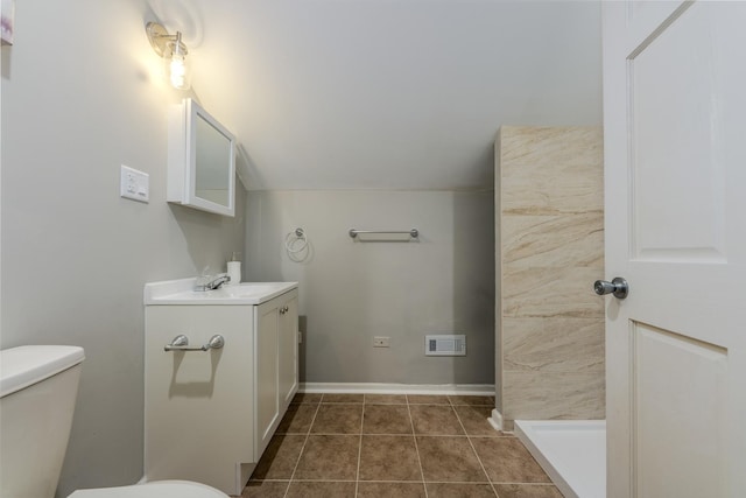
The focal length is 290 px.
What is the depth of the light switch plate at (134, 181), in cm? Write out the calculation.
Endpoints: (121, 165), (147, 202)
True size ≈ 17.8 cm
Size in pixels = √((147 − 121)² + (202 − 165)²) = 45 px
Depth = focal length × true size ÷ size in pixels = 290 × 17.8 ÷ 45 = 114.7 cm
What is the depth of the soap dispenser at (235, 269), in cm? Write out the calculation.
Endpoints: (234, 251), (234, 283)
True size ≈ 19.5 cm
Size in pixels = 283 − 251 = 32 px
Depth = focal length × true size ÷ size in pixels = 290 × 19.5 ÷ 32 = 176.7 cm
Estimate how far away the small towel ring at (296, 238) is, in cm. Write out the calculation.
Endpoints: (297, 227), (297, 253)
True size ≈ 18.9 cm
Size in pixels = 253 − 227 = 26 px
Depth = focal length × true size ÷ size in pixels = 290 × 18.9 ÷ 26 = 210.8 cm
